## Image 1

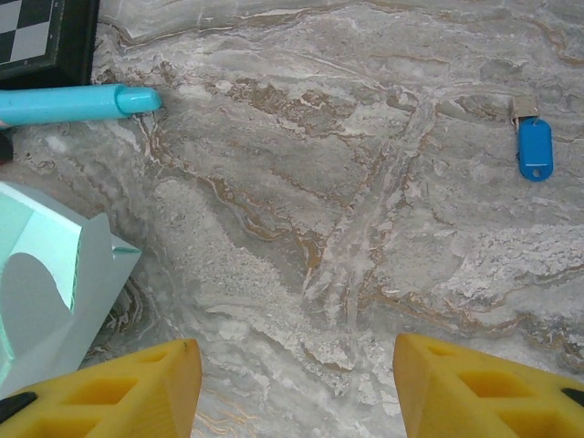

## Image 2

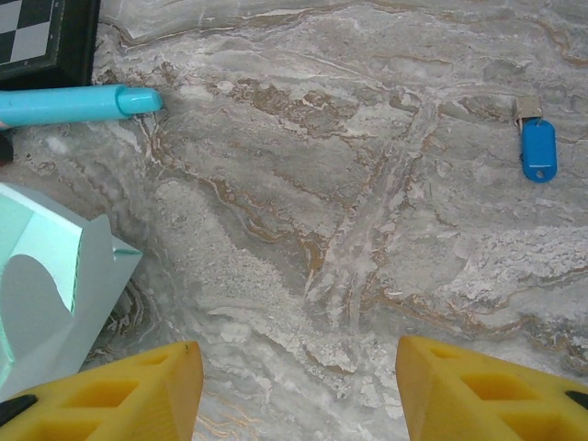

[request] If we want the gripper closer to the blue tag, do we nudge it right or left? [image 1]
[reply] right
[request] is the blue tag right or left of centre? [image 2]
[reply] right
